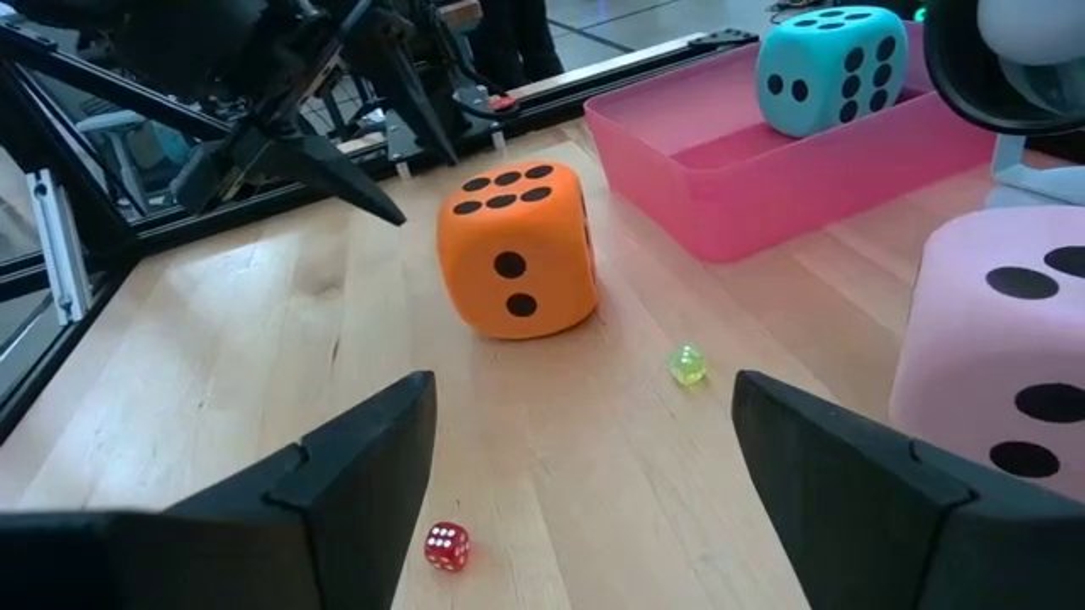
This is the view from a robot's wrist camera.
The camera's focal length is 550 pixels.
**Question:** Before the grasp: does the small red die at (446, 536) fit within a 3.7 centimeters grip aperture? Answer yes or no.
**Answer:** yes

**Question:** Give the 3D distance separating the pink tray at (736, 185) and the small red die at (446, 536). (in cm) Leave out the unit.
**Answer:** 23.6

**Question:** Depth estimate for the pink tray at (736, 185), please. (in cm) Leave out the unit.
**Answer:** 31.1

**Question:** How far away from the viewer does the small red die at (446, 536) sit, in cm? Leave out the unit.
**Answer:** 21.8

